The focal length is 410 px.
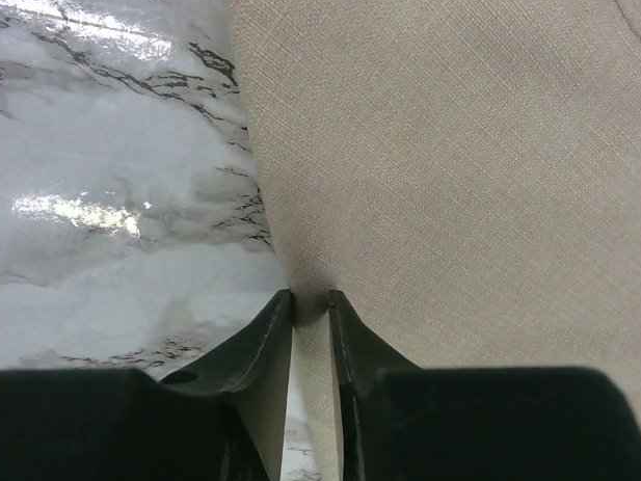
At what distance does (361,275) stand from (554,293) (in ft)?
0.30

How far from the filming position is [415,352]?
180mm

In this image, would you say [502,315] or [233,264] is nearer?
[233,264]

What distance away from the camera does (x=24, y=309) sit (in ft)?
0.47

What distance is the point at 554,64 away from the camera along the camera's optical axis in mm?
138

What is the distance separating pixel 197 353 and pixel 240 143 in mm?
86

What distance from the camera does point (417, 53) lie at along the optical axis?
0.13 m

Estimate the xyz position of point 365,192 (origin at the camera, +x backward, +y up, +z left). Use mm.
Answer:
(-145, 17, -16)

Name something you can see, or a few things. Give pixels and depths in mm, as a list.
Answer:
- napkin (459, 150): 146 mm

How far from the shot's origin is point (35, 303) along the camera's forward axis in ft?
0.47

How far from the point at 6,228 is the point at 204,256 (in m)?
0.06

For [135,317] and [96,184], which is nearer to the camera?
[96,184]

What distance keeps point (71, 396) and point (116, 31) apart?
0.378 ft

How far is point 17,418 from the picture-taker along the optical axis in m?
0.03

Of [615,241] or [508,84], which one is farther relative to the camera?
[615,241]

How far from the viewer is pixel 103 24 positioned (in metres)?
0.11

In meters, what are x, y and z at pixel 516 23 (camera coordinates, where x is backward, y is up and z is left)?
(-0.130, 0.070, -0.063)

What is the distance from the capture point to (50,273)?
141 mm
